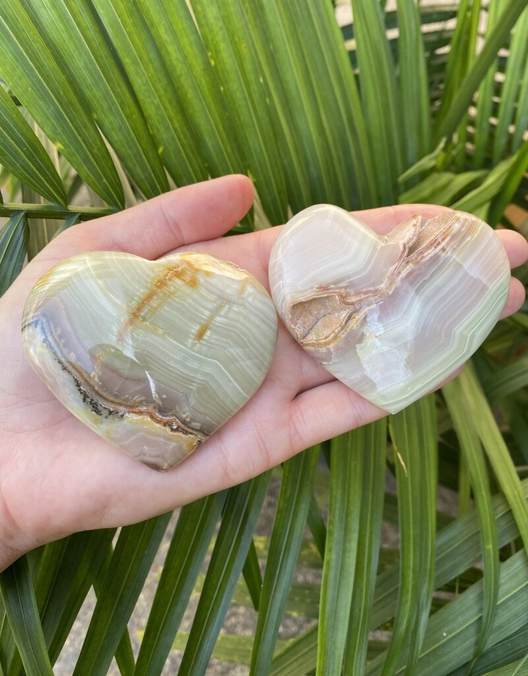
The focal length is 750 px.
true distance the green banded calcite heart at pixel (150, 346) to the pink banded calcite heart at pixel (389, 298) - 7.1cm
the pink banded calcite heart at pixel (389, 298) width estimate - 6.9cm
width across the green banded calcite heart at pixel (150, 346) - 7.1cm
